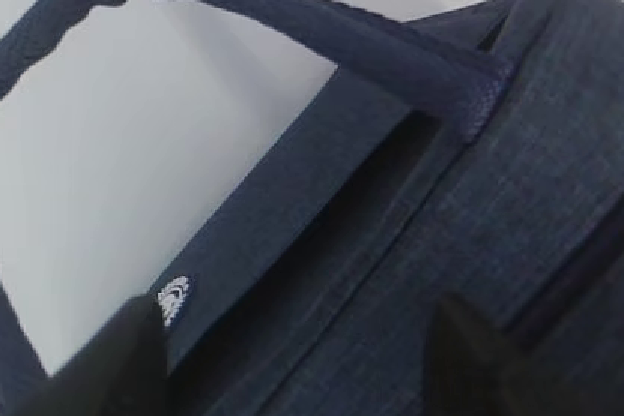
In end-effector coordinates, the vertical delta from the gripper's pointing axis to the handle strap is 4 centimetres up.
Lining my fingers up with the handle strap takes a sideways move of 3 centimetres right.
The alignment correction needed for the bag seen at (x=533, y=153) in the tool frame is 5 centimetres right and 2 centimetres up.
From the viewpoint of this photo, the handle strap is 15 centimetres away.
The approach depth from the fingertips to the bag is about 4 centimetres.
